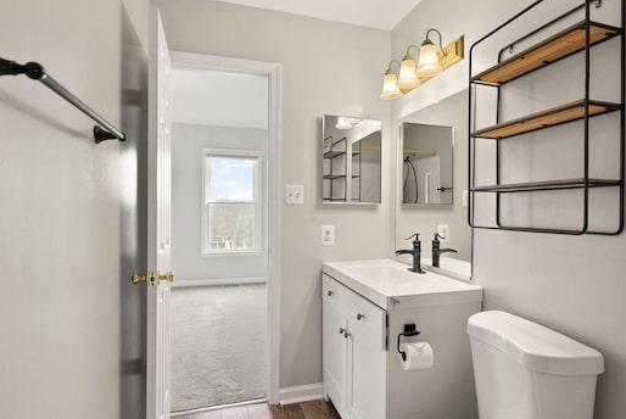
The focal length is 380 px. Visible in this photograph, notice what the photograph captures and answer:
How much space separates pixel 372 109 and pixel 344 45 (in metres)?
0.45

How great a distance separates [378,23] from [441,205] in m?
1.33

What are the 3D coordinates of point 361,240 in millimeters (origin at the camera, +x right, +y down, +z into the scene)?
(326, 206, 2493)

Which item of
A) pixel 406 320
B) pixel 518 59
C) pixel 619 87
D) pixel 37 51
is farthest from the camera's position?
pixel 406 320

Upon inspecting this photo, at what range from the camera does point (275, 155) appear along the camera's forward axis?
2.34m

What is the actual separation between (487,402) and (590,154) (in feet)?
2.97

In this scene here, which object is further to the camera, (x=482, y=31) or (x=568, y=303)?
(x=482, y=31)

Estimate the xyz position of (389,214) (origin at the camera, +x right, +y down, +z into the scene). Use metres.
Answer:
(0.52, 0.04, 2.54)

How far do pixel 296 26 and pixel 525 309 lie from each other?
6.79 ft

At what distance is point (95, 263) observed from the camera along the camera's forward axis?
1.30 metres

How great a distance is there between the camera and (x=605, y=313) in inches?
43.3

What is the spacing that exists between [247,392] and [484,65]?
93.1 inches

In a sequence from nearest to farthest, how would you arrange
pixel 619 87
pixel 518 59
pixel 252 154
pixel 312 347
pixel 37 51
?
pixel 37 51, pixel 619 87, pixel 518 59, pixel 312 347, pixel 252 154

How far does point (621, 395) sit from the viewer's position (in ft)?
3.47

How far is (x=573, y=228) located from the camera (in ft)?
3.97

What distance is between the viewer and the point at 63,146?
1038 millimetres

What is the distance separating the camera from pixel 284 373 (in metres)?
2.39

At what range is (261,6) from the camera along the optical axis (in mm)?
2335

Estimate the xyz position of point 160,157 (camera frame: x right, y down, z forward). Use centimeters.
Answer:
(-66, -23, 170)

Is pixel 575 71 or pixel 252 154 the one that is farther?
pixel 252 154

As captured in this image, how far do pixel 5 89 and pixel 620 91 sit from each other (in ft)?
5.01

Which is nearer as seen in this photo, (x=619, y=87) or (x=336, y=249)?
(x=619, y=87)

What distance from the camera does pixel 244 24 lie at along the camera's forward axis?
234cm
